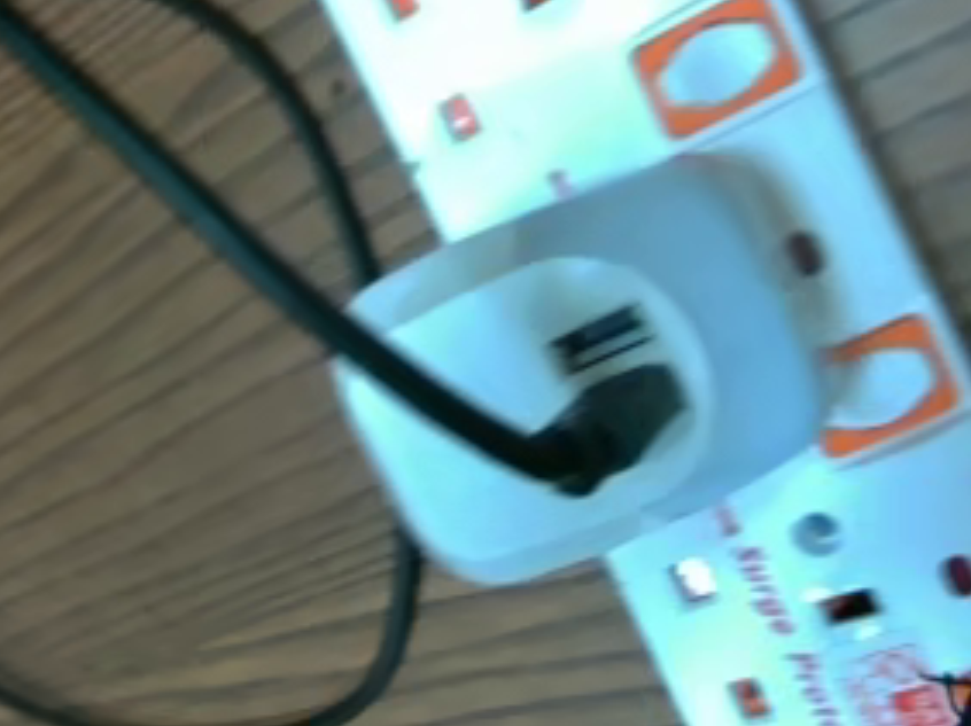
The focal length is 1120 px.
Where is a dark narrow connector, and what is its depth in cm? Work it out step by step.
Pixel: (621, 407)
Edge pixels: (578, 395), (639, 456)
Size in the image = sqrt((639 - 578)^2 + (456 - 395)^2) = 86 px
Physical size ≈ 1.1 cm
Depth = focal length * physical size / size in the image = 1120 * 1.1 / 86 = 14.3 cm
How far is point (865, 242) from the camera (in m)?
0.17
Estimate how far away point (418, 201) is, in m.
0.22
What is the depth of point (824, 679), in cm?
17.9
